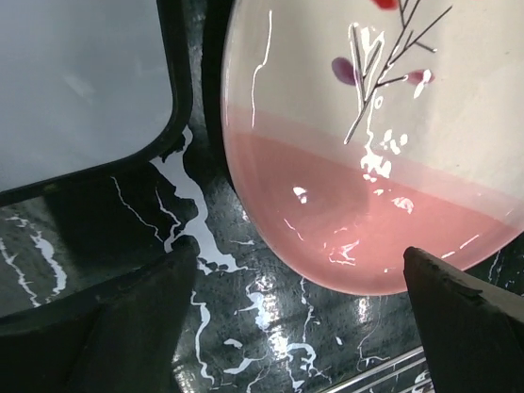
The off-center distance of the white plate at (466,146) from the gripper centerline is 0.079 meters right.
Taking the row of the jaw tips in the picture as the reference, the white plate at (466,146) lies above it.
